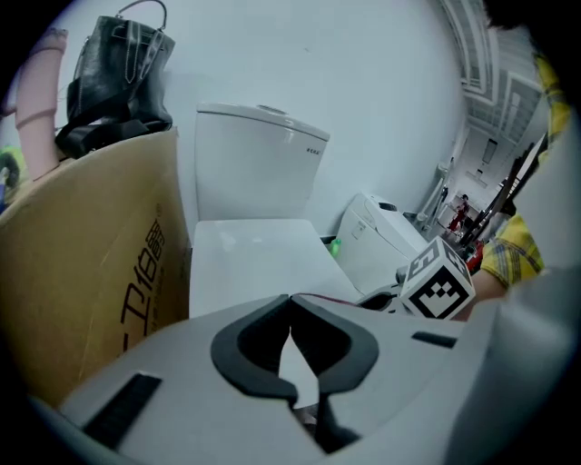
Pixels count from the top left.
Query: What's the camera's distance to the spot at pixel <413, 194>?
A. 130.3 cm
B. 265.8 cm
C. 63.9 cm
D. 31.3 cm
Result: A
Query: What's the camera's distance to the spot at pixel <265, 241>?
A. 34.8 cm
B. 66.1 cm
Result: A
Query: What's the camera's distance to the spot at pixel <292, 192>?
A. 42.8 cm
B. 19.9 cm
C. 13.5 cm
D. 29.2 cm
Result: A
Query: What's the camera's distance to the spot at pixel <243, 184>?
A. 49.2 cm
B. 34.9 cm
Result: B
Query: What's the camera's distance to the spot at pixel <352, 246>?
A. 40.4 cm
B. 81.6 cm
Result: B
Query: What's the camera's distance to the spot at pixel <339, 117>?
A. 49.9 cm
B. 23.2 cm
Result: A
